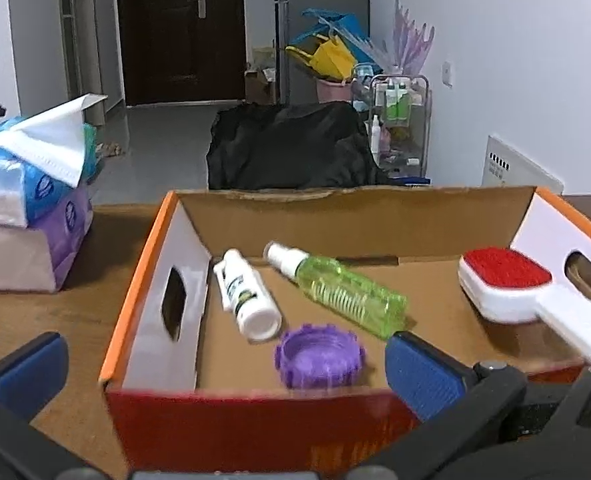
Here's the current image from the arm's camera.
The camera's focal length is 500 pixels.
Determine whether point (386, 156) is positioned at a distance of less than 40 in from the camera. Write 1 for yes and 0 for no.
0

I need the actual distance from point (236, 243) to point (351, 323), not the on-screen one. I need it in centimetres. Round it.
Just about 12 cm.

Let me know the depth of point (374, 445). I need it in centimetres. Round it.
Maybe 22 cm.

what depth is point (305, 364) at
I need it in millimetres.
Close to 291 mm.

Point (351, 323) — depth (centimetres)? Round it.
About 36 cm from the camera.

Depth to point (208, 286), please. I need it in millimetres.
Point (208, 286) sits about 390 mm away.

